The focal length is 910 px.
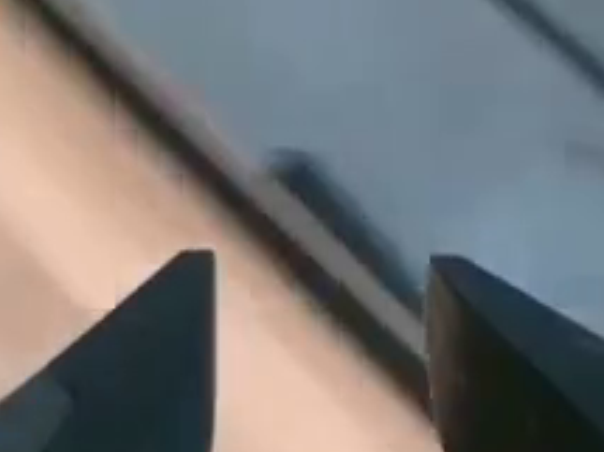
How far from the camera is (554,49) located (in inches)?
75.73

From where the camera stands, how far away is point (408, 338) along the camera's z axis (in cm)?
54.0

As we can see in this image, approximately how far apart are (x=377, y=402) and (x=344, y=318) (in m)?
0.051

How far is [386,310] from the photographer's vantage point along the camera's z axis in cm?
54.0

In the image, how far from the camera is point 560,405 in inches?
2.94

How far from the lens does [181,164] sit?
1.792 ft

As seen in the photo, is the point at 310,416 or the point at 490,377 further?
the point at 310,416

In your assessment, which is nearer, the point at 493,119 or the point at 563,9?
the point at 493,119

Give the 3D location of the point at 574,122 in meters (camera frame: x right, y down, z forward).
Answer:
(0.543, -0.211, 1.848)

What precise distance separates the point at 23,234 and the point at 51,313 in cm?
4.8

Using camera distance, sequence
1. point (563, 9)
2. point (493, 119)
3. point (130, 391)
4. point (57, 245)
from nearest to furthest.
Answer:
point (130, 391) < point (57, 245) < point (493, 119) < point (563, 9)

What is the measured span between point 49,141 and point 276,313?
0.166m

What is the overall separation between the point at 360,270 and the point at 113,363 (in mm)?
466

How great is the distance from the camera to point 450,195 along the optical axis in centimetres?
168.5

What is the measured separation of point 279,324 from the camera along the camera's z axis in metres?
0.528

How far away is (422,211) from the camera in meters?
1.651

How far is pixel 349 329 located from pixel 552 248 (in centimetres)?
123.8

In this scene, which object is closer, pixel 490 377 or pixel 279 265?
pixel 490 377

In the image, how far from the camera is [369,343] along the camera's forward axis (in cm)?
54.0

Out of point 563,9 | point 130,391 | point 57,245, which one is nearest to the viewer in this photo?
point 130,391

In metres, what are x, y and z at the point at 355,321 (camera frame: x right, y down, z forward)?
(0.030, 0.055, 0.542)

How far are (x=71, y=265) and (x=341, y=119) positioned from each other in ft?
3.978

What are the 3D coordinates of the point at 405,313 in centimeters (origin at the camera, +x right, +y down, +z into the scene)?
(5.9, 5.0, 54.3)
